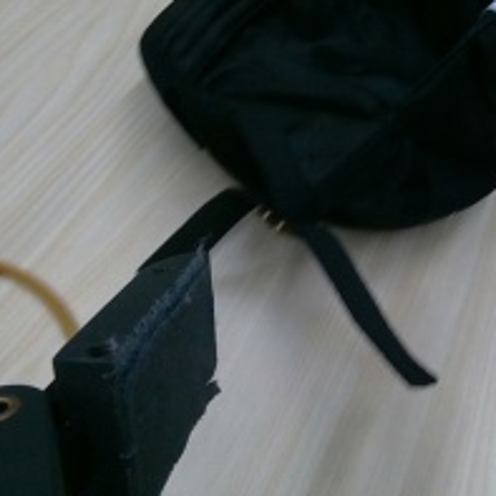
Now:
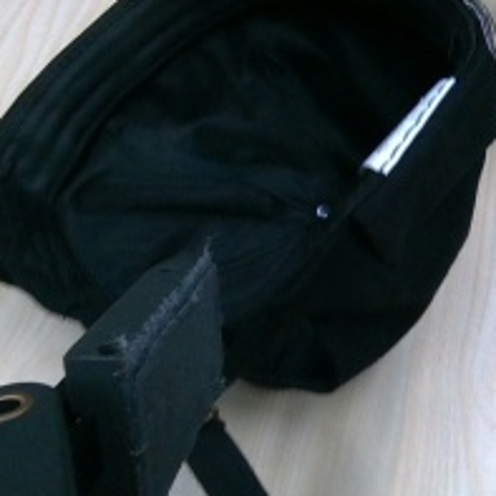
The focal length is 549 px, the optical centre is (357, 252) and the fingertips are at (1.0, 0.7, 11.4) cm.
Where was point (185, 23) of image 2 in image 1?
out of view
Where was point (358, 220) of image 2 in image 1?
[480, 41]
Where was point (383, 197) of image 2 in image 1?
[495, 36]
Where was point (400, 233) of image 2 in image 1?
out of view
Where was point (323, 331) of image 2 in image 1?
[426, 153]
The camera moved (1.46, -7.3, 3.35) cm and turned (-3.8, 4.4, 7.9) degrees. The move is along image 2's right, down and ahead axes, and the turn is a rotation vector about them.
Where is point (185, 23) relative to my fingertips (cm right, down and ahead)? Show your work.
Match in image 1: out of view, so can't triangulate
Depth by eye ≈ 25.7 cm
Right of the camera ≈ -8.2 cm
Down from the camera ≈ -10.8 cm
From the fingertips = (right, down, depth) - fingertips = (-8.2, -10.8, 25.7) - (1.0, 0.7, 11.4) = (-9.2, -11.5, 14.3) cm
Is that point where the fingertips would close? no
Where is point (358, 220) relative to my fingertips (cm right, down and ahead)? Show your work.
Match in image 1: (480, 41)
Lens distortion: small
Corrected for the turn = (480, 41) rotated by (3.8, -4.4, -7.9) degrees = (406, -11)
Shift in y = -11 - 220 = -231 px
Pixels from centre = -11 - 252 = -263 px
Depth = (focal length * move down - pixels from centre * move ahead) / shift = (549 * (-7.3) - (-263) * 3.35) / (-231) = (-4007.7 - (-881.05)) / (-231) = -3126.65 / (-231) = 13.5 cm
Right of the camera = (x - centre x) * depth / focal length = (358 - 357) * 13.5 / 549 = 0.0 cm
Down from the camera = (y - centre y) * depth / focal length = (220 - 252) * 13.5 / 549 = -0.8 cm
From the fingertips = (right, down, depth) - fingertips = (0.0, -0.8, 13.5) - (1.0, 0.7, 11.4) = (-1.0, -1.5, 2.1) cm
Is that point where the fingertips would close? no
